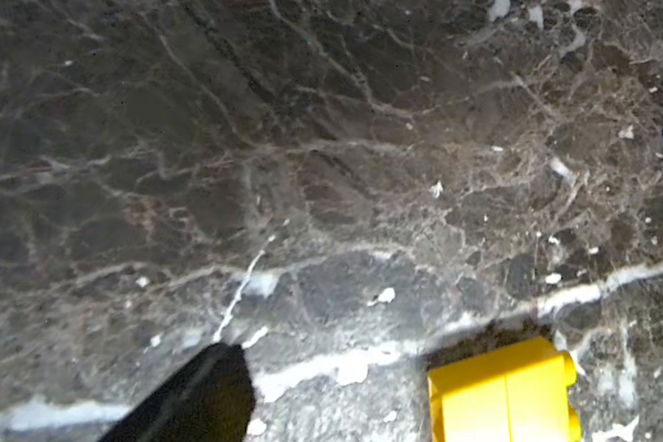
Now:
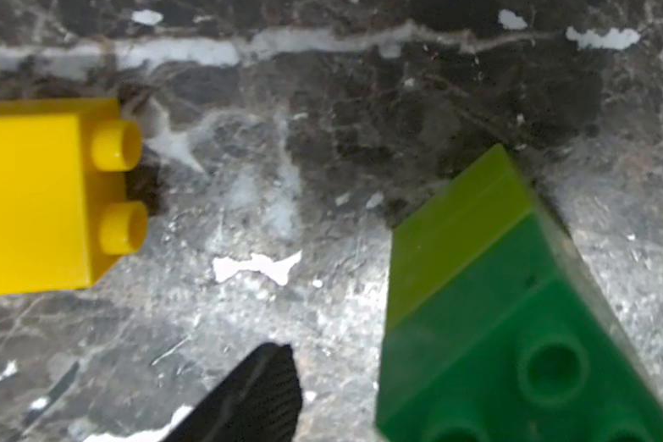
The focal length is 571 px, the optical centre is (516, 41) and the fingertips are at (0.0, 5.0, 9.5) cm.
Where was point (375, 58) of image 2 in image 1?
out of view
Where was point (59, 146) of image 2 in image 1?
[555, 378]
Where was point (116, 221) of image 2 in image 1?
[576, 421]
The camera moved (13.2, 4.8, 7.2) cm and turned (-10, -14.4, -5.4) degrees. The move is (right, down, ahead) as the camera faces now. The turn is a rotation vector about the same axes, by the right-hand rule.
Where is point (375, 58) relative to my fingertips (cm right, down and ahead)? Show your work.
Match in image 1: out of view, so can't triangulate
Depth ≈ 12.7 cm
Right of the camera = (x - centre x) * depth / focal length = (375 - 516) * 12.7 / 571 = -3.1 cm
Down from the camera = (y - centre y) * depth / focal length = (58 - 41) * 12.7 / 571 = 0.4 cm
From the fingertips = (right, down, depth) - fingertips = (-3.1, 0.4, 12.7) - (0.0, 5.0, 9.5) = (-3.1, -4.6, 3.2) cm
If I closed now, would that point be between the fingertips? no
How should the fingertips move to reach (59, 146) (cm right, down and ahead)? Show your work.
Match in image 1: (555, 378)
Lens distortion: small
Without the rotation = (555, 378) rotated by (10, 14.4, 5.4) degrees = (669, 274)
Shift in x = 669 - 59 = 610 px
Pixels from centre = 669 - 516 = 153 px
Depth = (focal length * move right - pixels from centre * move ahead) / shift = (571 * 13.2 - 153 * 7.2) / 610 = (7537.2 - 1101.6) / 610 = 6435.6 / 610 = 10.6 cm
Right of the camera = (x - centre x) * depth / focal length = (59 - 516) * 10.6 / 571 = -8.5 cm
Down from the camera = (y - centre y) * depth / focal length = (146 - 41) * 10.6 / 571 = 1.9 cm
From the fingertips = (right, down, depth) - fingertips = (-8.5, 1.9, 10.6) - (0.0, 5.0, 9.5) = (-8.5, -3.1, 1.1) cm
If I closed now, would that point be between the fingertips? no
